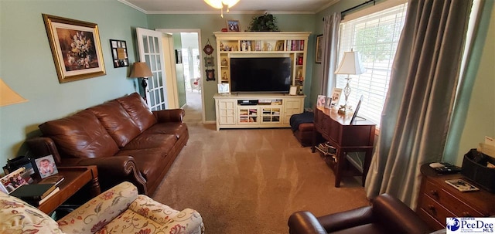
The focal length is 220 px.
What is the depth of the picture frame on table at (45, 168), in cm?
165.1
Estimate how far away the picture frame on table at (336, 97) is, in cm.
300.4
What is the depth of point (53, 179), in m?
1.597
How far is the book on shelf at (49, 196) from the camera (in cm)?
143.7
